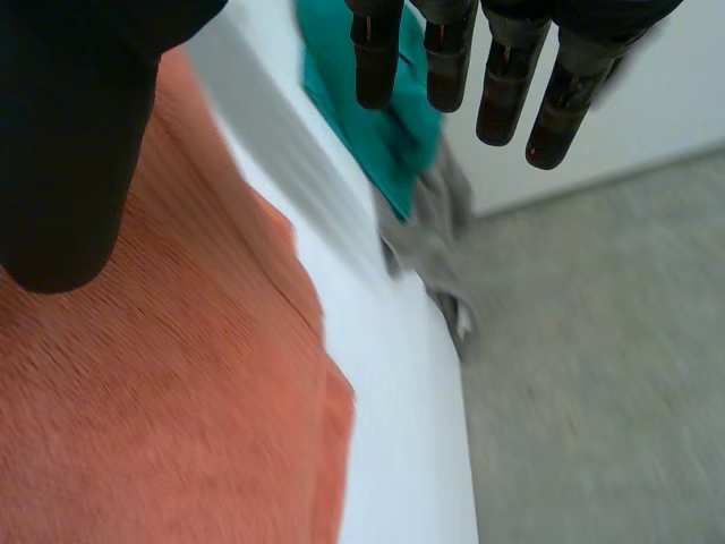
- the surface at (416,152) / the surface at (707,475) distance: 0.495m
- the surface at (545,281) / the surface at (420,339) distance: 0.312m
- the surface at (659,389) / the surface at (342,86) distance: 0.545m
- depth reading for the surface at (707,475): 0.506m
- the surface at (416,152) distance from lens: 0.485m
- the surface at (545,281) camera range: 0.736m
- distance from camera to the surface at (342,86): 0.436m
